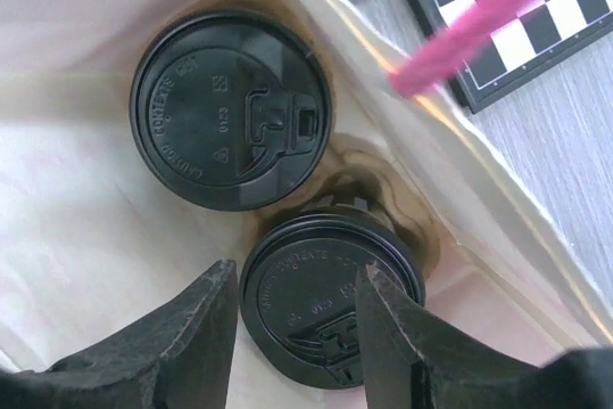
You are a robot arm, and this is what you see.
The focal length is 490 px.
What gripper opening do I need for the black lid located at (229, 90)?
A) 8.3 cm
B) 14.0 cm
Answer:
A
